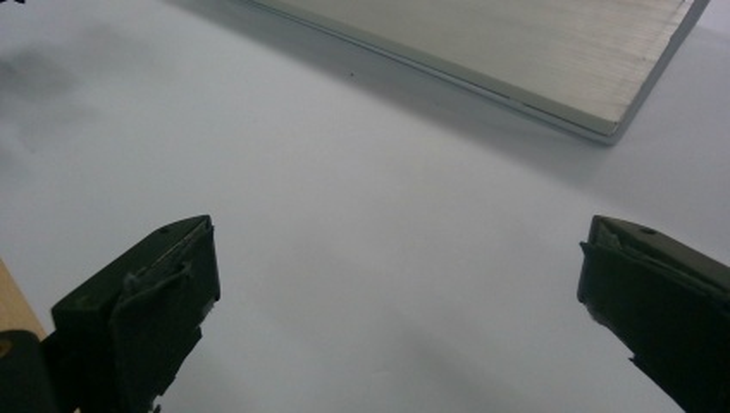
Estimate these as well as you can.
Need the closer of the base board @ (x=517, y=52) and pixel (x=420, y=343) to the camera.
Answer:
Pixel (x=420, y=343)
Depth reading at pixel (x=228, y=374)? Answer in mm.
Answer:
~156 mm
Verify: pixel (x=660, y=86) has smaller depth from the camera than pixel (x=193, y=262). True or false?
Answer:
False
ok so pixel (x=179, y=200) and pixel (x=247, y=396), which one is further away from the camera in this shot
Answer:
Pixel (x=179, y=200)
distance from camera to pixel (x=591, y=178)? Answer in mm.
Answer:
~199 mm
